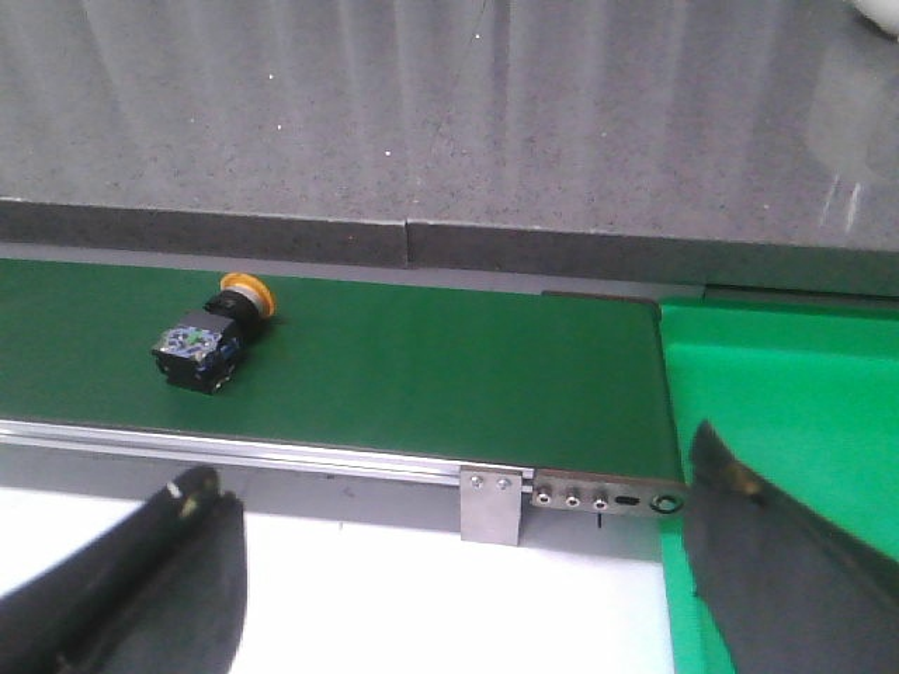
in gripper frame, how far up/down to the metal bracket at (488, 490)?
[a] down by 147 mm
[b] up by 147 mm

[a] down by 147 mm

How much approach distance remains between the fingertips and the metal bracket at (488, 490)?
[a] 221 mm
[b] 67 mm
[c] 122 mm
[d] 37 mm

[a] 221 mm

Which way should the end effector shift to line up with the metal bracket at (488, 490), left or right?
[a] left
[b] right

[b] right

